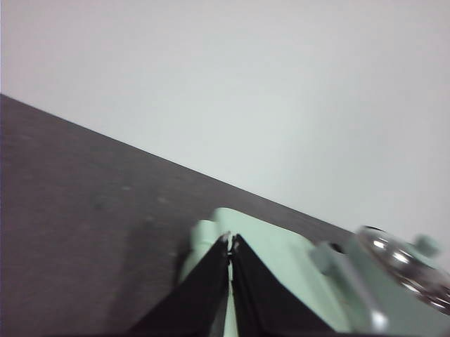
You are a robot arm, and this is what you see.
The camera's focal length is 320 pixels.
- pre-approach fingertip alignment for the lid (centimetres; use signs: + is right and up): 24, -20
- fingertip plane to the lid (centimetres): 25
